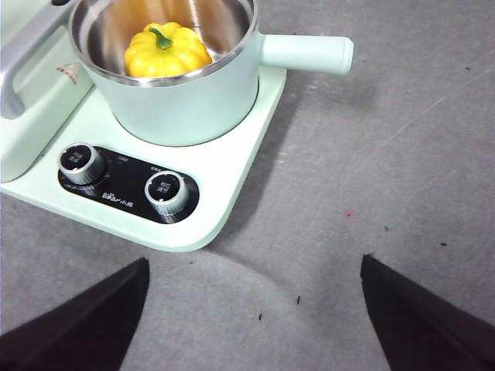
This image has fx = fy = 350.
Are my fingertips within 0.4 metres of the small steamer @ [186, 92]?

yes

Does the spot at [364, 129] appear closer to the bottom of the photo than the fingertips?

no

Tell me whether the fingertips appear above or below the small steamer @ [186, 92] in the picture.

below

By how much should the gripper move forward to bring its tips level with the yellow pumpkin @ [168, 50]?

24 centimetres

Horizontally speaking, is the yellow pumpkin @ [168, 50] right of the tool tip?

no

